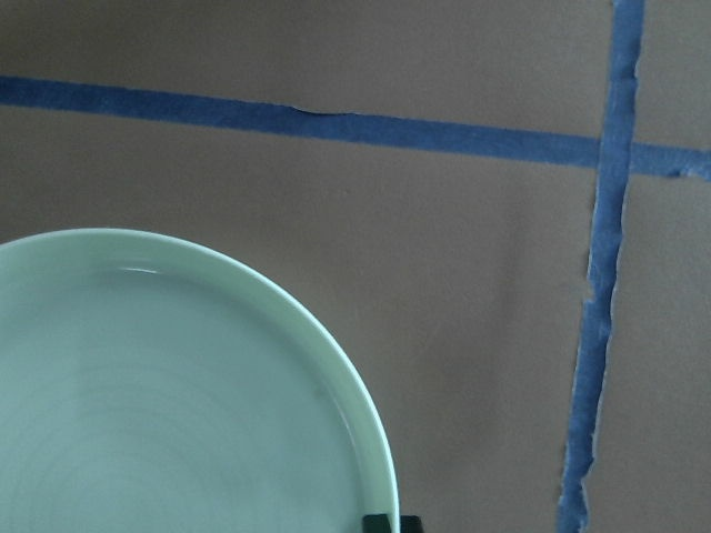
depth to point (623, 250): 16.5 centimeters
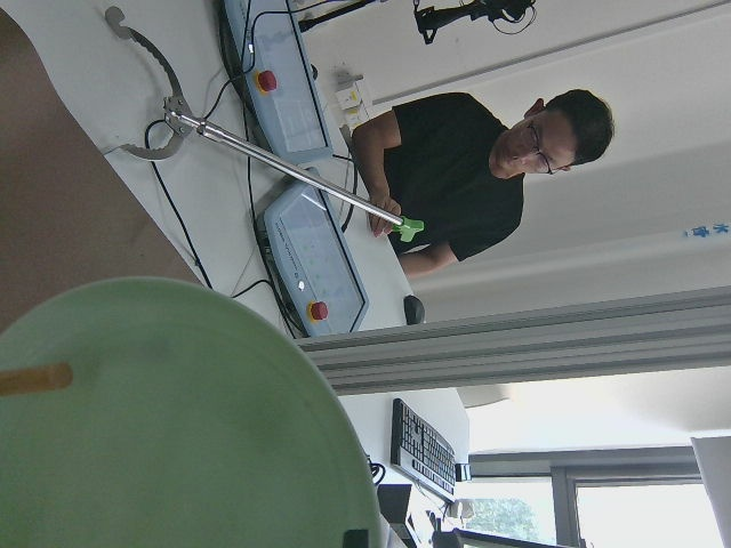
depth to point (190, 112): 64.4 centimeters
